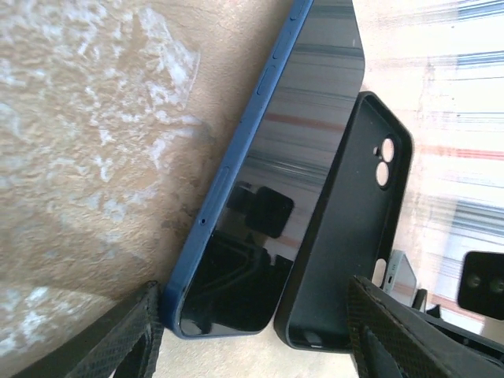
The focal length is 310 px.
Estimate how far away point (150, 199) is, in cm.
9.0
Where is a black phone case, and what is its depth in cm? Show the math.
Location: (350, 232)
Endpoints: (307, 349), (395, 117)
Size in the image = √((395 - 307)² + (349 - 117)²) = 248 px
Physical size ≈ 16.8 cm
Depth = focal length · physical size / size in the image = 310 · 16.8 / 248 = 21.0 cm
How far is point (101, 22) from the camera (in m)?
0.071
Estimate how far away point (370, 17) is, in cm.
18.5
